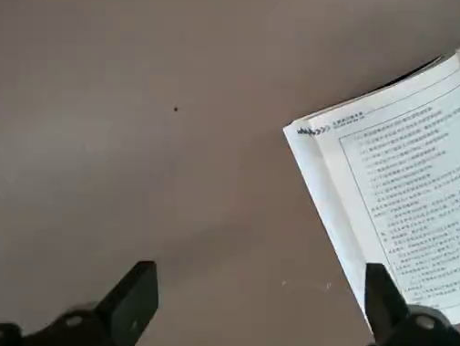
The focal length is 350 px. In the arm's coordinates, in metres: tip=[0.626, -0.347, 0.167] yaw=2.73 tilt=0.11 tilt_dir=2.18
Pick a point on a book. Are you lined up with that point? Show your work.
Book: at (437, 174)
Where the gripper would land: (258, 174)
Offset right in the image ≈ 0.148 m
Offset up in the image ≈ 0.005 m
Image right, in the arm's axes = (cos(yaw), sin(yaw)) = (cos(2.73), sin(2.73)) = (-0.916, 0.400)
Image up, in the arm's axes = (-sin(yaw), cos(yaw)) = (-0.400, -0.916)
Move = offset right × image right + offset up × image up = 0.148 × (-0.916, 0.400) + 0.005 × (-0.400, -0.916) = (-0.138, 0.055) m
Target = tip + move = (0.626, -0.347) + (-0.138, 0.055) = (0.488, -0.292) m
Distance to move = √((-0.138)² + 0.055²) = 0.149 m
Lined up (within 0.02 m)? 0.149 ≥ 0.02, so no
